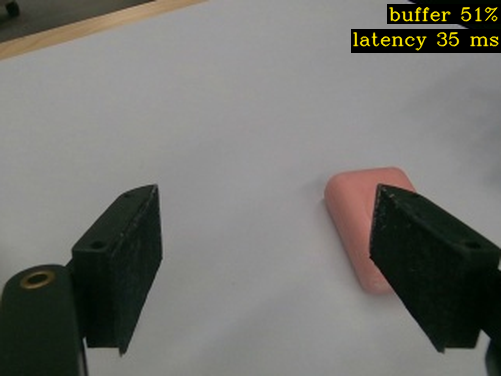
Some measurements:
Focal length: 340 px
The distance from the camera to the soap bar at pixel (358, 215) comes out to 8.1 inches.
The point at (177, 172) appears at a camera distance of 9.7 inches.
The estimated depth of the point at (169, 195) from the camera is 9.3 inches.
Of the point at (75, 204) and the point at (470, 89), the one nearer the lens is the point at (75, 204).
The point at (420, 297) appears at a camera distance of 3.2 inches.
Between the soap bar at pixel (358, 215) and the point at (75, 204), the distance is 7.2 inches.
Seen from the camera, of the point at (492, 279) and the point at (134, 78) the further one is the point at (134, 78).
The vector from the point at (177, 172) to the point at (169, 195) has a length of 0.8 inches.
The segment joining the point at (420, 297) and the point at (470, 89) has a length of 13.1 inches.
